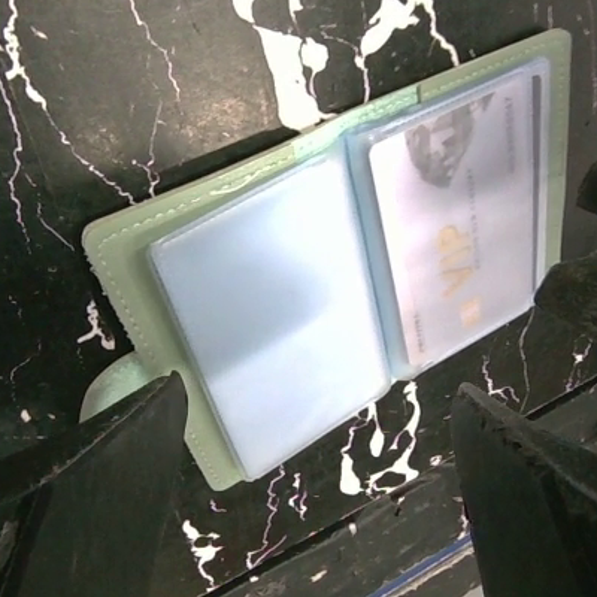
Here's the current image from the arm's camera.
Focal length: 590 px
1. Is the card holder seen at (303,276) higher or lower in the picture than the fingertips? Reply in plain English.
The card holder seen at (303,276) is higher in the picture.
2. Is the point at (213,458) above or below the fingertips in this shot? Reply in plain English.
In the shot, the point at (213,458) is below the fingertips.
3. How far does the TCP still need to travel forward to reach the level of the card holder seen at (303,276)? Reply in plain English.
36 millimetres ahead.
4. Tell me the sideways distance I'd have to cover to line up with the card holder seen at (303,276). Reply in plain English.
About 4 millimetres to the left, I think.
